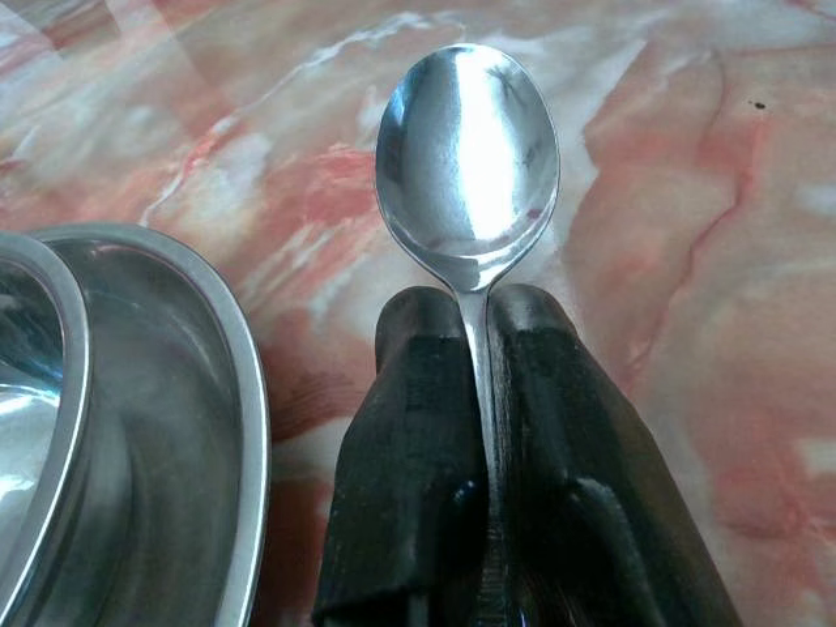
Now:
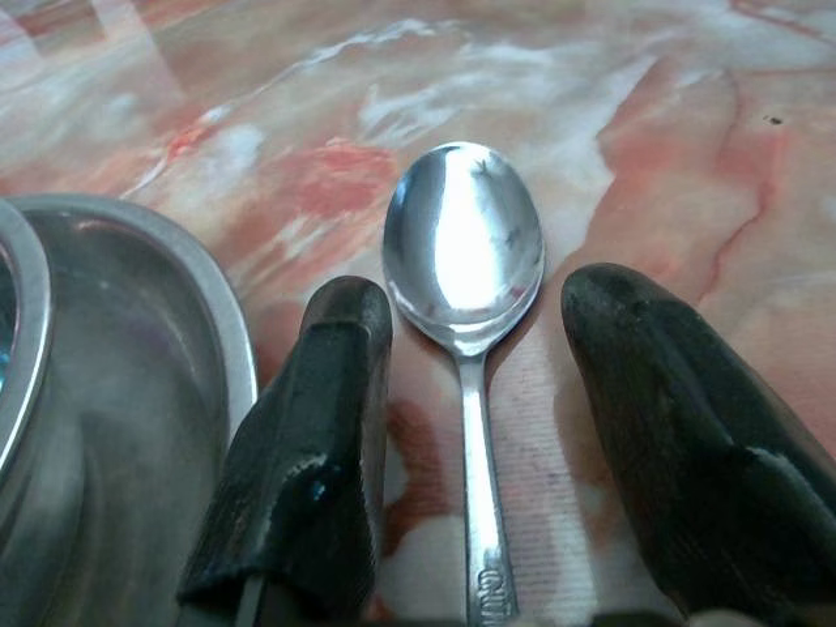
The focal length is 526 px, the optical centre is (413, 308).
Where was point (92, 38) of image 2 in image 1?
[110, 48]
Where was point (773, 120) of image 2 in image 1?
[757, 105]
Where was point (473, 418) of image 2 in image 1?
moved
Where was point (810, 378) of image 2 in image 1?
[769, 367]
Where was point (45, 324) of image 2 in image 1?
[85, 358]
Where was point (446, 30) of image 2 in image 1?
[441, 22]
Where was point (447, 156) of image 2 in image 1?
moved
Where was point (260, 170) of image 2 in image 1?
[269, 179]
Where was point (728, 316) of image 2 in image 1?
[697, 310]
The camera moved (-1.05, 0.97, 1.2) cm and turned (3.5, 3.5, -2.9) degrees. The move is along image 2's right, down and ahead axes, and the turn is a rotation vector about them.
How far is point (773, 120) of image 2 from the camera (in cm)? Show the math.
Match in image 1: (757, 105)
Lens distortion: small
Without the rotation = (757, 105) rotated by (-3.5, -3.5, 2.9) degrees = (715, 163)
Disparity in x = 715 - 773 = -58 px
Pixels from centre = 715 - 413 = 302 px
Depth = (focal length * move right - pixels from centre * move ahead) / disparity = (526 * (-1.05) - 302 * 1.2) / (-58) = (-552.3 - 362.4) / (-58) = -914.7 / (-58) = 15.8 cm
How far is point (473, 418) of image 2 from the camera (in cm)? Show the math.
Match in image 1: it moved, so can't triangulate
Estimated depth: about 10.6 cm
